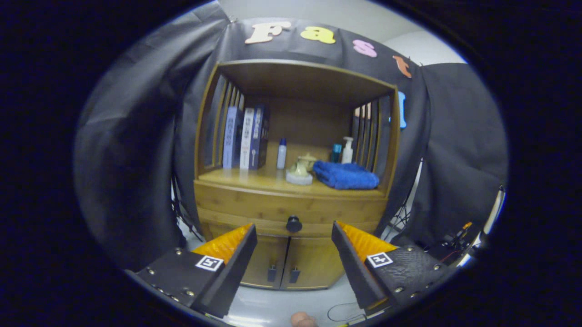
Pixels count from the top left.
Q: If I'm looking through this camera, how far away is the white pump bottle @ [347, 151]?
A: Estimated at 24.3 in.
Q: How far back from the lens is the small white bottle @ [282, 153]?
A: Maybe 24.0 in.
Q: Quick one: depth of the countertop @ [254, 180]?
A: The countertop @ [254, 180] sits about 16.1 in away.
